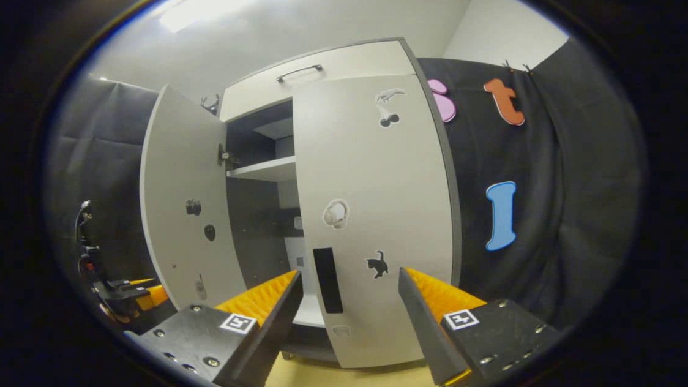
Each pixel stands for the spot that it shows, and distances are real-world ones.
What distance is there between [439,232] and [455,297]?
0.25m

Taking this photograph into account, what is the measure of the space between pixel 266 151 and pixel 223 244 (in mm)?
399

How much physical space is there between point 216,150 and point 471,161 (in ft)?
2.70

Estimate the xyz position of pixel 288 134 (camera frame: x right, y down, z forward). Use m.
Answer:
(-0.205, -0.246, 0.674)

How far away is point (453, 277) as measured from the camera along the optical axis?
0.31 metres

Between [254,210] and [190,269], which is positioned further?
[254,210]

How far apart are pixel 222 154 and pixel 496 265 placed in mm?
1095

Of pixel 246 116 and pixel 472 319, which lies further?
pixel 246 116

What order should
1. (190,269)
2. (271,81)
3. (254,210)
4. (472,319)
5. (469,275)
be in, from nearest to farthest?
1. (472,319)
2. (190,269)
3. (271,81)
4. (254,210)
5. (469,275)

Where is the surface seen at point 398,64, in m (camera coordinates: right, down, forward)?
(0.118, -0.323, 0.336)

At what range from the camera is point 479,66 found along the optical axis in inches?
22.70

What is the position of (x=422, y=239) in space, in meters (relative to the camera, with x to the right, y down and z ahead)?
(0.139, 0.093, 0.320)

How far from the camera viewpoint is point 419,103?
324mm

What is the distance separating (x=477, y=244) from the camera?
0.64m

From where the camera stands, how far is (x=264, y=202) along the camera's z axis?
2.066 feet

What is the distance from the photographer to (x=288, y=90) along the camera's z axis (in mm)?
392

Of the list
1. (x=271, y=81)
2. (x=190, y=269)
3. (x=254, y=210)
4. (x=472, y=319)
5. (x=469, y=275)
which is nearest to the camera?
(x=472, y=319)

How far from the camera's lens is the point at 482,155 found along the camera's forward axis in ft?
1.97

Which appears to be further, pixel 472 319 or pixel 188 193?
pixel 188 193

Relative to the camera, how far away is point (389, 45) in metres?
0.34

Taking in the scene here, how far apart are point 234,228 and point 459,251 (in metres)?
0.54

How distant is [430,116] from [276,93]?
351mm

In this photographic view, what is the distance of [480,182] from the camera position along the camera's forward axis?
0.61 m
